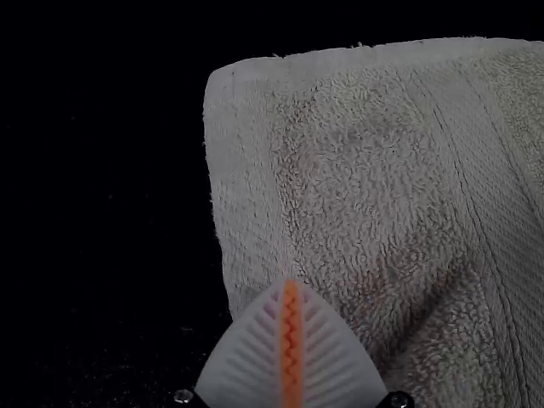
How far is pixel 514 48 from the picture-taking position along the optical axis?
5.74 inches

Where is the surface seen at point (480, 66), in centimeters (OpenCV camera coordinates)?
(6.4, -5.1, 14.5)

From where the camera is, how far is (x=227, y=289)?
0.12 m

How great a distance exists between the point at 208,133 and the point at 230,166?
0.042 feet

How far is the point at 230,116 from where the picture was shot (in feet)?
0.45

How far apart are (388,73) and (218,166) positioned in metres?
0.06

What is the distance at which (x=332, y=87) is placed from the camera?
14.4cm

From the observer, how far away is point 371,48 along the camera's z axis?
14.7 centimetres

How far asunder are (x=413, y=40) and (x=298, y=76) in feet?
0.14

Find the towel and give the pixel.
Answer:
(357, 178)

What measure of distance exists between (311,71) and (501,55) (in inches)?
2.78

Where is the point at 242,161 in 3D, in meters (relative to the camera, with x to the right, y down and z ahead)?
(-0.016, -0.015, 0.134)

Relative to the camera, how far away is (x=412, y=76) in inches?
5.73

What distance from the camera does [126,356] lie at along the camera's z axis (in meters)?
0.12

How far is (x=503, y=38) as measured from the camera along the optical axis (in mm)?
148
